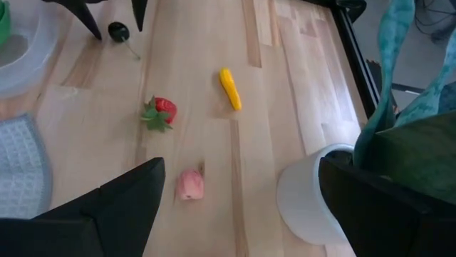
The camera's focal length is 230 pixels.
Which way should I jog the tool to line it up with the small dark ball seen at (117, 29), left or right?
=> Left
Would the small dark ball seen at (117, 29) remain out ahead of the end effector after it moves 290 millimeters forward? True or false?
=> False
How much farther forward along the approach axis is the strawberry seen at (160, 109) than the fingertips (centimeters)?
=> 14.2 centimeters
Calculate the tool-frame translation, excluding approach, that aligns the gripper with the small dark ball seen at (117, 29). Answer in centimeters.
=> 14.7 centimeters to the left, then 6.9 centimeters up
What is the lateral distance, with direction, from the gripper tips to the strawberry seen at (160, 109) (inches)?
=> 3.2 inches to the left
